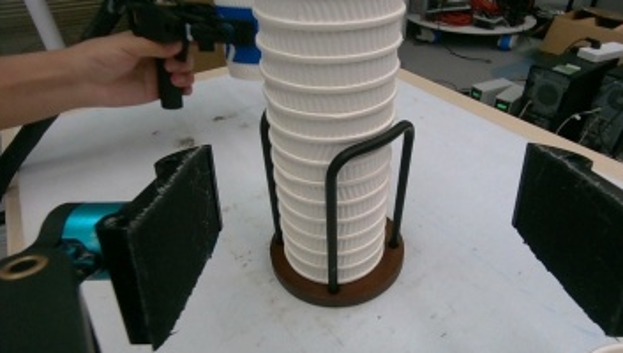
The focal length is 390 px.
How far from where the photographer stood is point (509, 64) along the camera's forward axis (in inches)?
100.16

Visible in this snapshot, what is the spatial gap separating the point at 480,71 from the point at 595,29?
656 millimetres

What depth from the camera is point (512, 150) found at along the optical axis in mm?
425

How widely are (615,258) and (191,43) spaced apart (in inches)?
15.95

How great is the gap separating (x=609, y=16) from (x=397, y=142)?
2732 millimetres

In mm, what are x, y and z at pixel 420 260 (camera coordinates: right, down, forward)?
(88, 68, 302)

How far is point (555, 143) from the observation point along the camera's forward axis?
1.440 ft

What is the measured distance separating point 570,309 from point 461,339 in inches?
3.42

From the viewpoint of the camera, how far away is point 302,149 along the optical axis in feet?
0.699

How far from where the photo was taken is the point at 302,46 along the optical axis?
0.179m

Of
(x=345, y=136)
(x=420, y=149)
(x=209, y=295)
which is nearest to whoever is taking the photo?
(x=345, y=136)

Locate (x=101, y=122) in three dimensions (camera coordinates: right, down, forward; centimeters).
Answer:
(-27.5, -7.0, 52.3)

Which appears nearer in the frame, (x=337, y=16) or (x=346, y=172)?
(x=337, y=16)

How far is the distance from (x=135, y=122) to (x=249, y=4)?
25.2 cm

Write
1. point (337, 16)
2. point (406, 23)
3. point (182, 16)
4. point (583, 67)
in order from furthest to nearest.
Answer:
1. point (406, 23)
2. point (583, 67)
3. point (182, 16)
4. point (337, 16)

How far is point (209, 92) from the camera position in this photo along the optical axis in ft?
1.932

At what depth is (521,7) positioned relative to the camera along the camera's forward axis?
9.769 ft

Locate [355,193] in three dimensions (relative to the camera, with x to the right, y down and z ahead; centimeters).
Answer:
(2.7, 1.0, 22.9)

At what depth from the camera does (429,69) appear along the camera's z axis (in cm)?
252.0

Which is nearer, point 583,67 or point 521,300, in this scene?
point 521,300

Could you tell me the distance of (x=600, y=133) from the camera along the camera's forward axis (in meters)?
1.501

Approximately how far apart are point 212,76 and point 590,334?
1.949 ft

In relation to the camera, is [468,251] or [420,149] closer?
[468,251]
